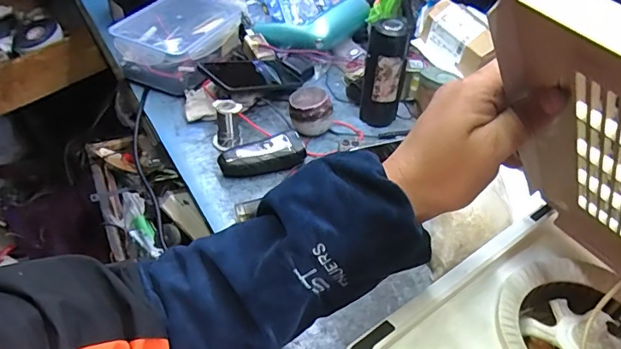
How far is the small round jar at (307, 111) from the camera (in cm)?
71.0
